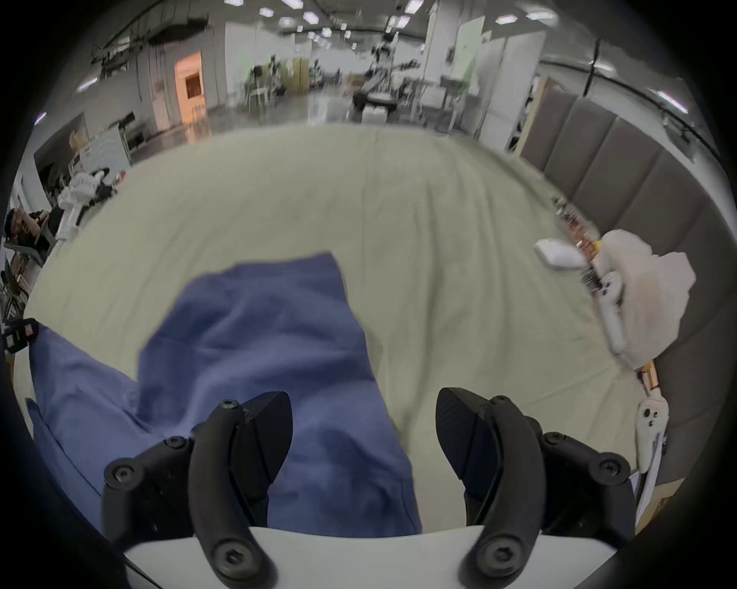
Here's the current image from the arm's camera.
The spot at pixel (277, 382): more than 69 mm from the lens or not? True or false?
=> true
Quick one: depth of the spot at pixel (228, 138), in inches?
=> 15.8 in
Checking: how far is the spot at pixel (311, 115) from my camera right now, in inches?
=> 91.2 in
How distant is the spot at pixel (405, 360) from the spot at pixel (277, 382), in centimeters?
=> 9.1 cm
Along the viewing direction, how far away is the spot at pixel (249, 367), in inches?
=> 5.1 in
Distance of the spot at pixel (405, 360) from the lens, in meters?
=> 0.152 m
